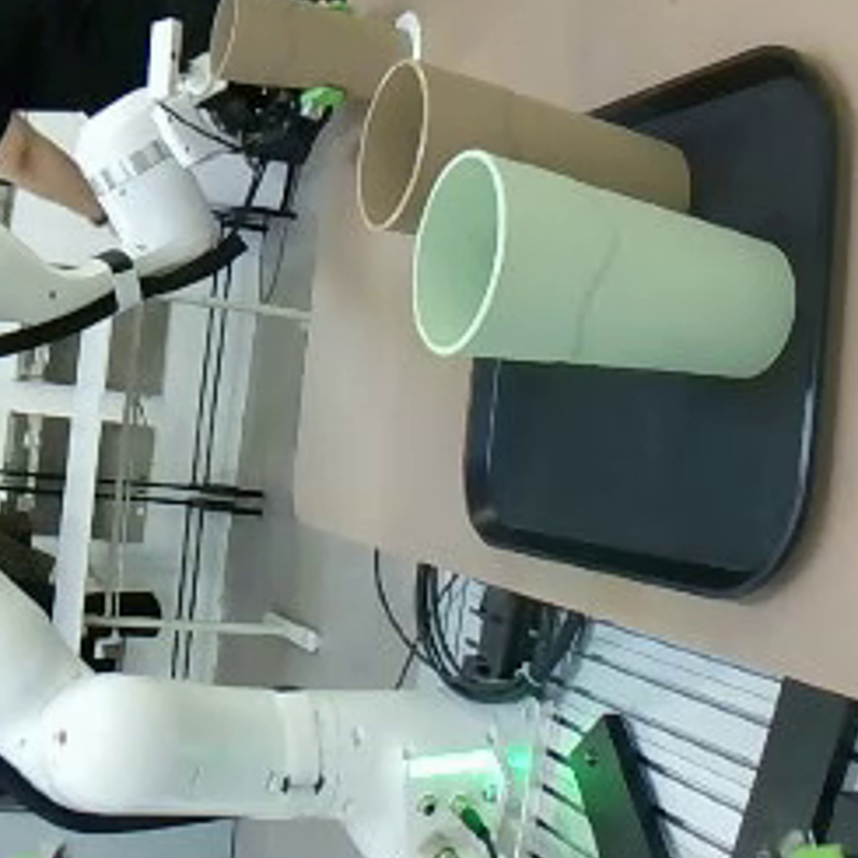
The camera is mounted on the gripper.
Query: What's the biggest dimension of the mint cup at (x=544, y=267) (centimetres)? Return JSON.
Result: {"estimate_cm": 17.1}
